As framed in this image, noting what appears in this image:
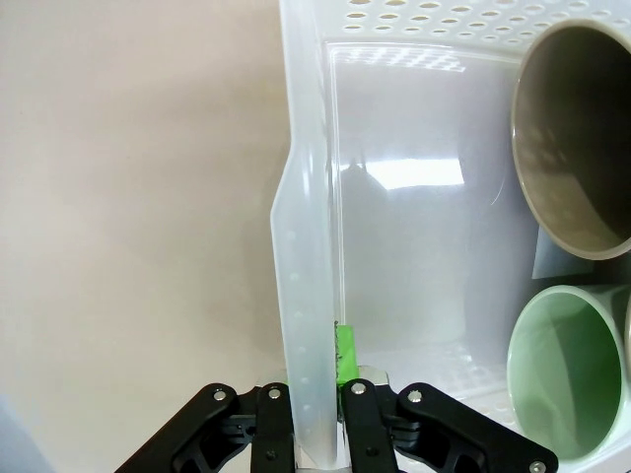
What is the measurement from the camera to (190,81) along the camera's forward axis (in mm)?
165

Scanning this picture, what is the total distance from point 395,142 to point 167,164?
11.5 cm

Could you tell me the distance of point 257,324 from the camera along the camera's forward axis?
199mm

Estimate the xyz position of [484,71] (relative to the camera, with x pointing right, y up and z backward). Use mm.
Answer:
(92, 90, -155)

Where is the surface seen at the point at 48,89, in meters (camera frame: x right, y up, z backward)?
(-0.152, 0.091, -0.157)

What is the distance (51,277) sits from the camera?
182 mm

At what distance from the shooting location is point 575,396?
155 millimetres

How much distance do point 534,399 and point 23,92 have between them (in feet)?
1.187

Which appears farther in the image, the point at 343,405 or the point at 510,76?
the point at 510,76

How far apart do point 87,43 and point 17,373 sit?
24.4 centimetres

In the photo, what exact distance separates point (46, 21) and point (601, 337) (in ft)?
1.285

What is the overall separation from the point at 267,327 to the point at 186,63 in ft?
0.499

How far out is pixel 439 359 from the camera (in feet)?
0.633

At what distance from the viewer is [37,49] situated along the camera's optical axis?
15.0 cm

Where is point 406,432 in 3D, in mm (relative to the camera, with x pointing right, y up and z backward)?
(29, -56, -93)

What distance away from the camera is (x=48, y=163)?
167 mm

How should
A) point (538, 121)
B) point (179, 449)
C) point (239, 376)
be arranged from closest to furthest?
point (179, 449)
point (538, 121)
point (239, 376)

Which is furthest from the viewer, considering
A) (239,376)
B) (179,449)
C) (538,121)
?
(239,376)

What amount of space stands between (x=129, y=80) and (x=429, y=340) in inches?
8.60

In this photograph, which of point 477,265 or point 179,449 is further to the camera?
point 477,265

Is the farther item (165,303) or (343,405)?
(165,303)

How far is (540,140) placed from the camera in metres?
0.152

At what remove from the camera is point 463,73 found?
0.154m
